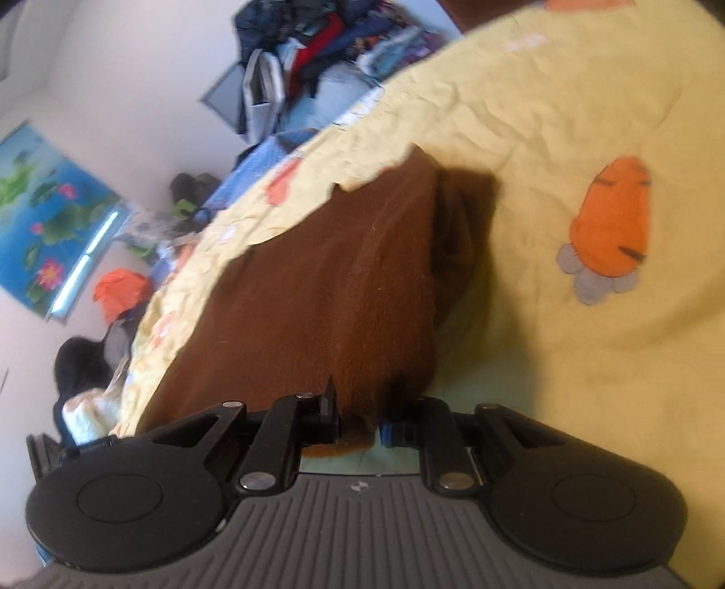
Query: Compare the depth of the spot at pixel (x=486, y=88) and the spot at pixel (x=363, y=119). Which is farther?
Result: spot at pixel (x=363, y=119)
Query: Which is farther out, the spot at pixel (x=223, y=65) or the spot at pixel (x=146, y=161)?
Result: spot at pixel (x=146, y=161)
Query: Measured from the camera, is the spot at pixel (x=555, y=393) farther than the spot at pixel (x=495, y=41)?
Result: no
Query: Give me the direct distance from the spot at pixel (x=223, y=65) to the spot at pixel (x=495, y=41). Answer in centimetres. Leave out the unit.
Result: 244.8
